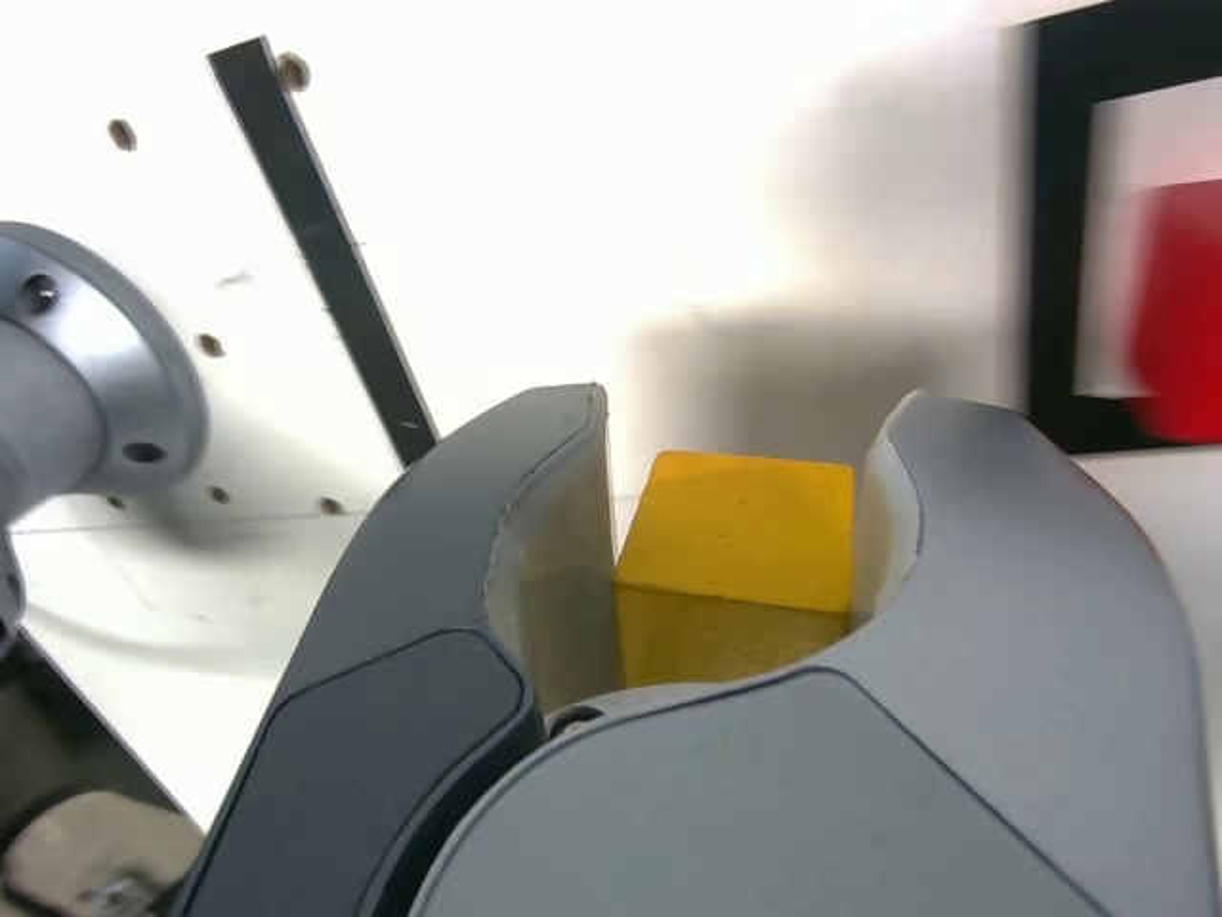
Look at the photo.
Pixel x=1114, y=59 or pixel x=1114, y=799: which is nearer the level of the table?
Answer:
pixel x=1114, y=59
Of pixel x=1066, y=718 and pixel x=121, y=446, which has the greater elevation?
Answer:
pixel x=1066, y=718
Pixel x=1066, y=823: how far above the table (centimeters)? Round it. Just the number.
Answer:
15
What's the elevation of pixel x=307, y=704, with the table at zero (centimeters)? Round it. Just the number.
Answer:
15
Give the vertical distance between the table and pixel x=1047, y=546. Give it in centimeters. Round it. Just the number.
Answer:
12
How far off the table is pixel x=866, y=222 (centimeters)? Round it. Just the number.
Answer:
0
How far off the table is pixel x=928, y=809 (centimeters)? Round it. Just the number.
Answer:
15
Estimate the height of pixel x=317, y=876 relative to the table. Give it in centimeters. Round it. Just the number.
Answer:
17
